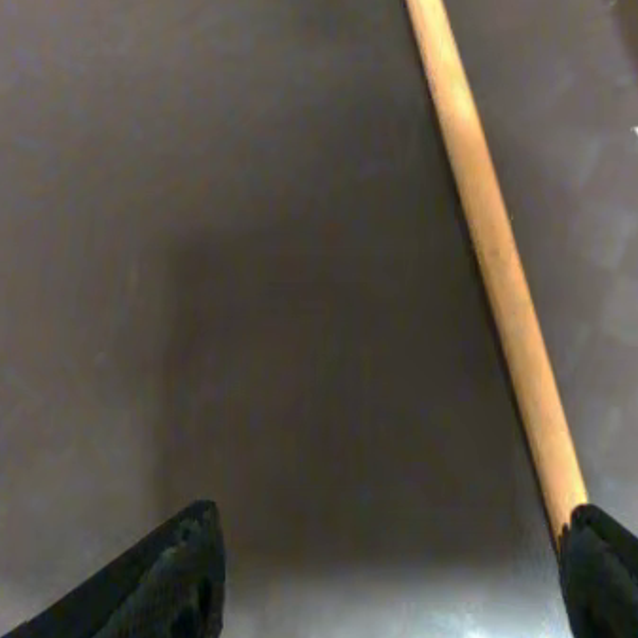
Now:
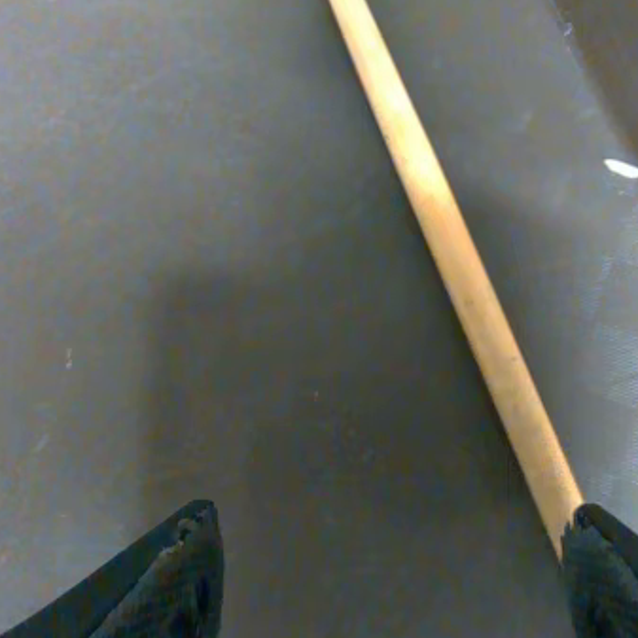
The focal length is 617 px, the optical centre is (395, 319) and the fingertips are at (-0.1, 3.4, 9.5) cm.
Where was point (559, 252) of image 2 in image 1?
[585, 209]
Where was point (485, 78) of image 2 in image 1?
[530, 41]
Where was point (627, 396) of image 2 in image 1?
out of view
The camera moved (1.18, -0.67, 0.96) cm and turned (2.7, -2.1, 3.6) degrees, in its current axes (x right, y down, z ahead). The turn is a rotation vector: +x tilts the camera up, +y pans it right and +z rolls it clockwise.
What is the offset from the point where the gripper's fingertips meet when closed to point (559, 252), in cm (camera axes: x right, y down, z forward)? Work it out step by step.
Same point in image 1: (585, 209)
Lens distortion: small
With the camera's turn undone = (585, 209) rotated by (-2.7, 2.1, -3.6) degrees = (602, 225)
Shift in x = 602 - 559 = 43 px
Pixels from centre = 602 - 395 = 207 px
Depth = (focal length * move right - pixels from centre * move ahead) / shift = (617 * 1.18 - 207 * 0.96) / 43 = (728.06 - 198.72) / 43 = 529.34 / 43 = 12.3 cm
Right of the camera = (x - centre x) * depth / focal length = (559 - 395) * 12.3 / 617 = 3.3 cm
Down from the camera = (y - centre y) * depth / focal length = (252 - 319) * 12.3 / 617 = -1.3 cm
From the fingertips = (right, down, depth) - fingertips = (3.3, -1.3, 12.3) - (-0.1, 3.4, 9.5) = (3.4, -4.7, 2.8) cm
Would the fingertips close on that exact spot? no
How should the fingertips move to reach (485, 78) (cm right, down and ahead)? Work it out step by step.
Same point in image 1: (530, 41)
Lens distortion: small
With the camera's turn undone = (530, 41) rotated by (-2.7, 2.1, -3.6) degrees = (534, 65)
Shift in x = 534 - 485 = 49 px
Pixels from centre = 534 - 395 = 139 px
Depth = (focal length * move right - pixels from centre * move ahead) / shift = (617 * 1.18 - 139 * 0.96) / 49 = (728.06 - 133.44) / 49 = 594.62 / 49 = 12.1 cm
Right of the camera = (x - centre x) * depth / focal length = (485 - 395) * 12.1 / 617 = 1.8 cm
Down from the camera = (y - centre y) * depth / focal length = (78 - 319) * 12.1 / 617 = -4.7 cm
From the fingertips = (right, down, depth) - fingertips = (1.8, -4.7, 12.1) - (-0.1, 3.4, 9.5) = (1.9, -8.1, 2.6) cm
Would the fingertips close on that exact spot? no
